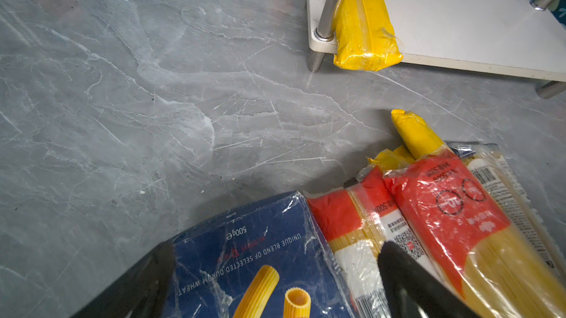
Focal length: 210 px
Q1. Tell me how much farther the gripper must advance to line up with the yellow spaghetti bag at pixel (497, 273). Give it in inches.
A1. About 2 inches.

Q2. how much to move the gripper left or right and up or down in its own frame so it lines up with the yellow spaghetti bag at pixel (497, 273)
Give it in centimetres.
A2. Right 18 centimetres / down 9 centimetres.

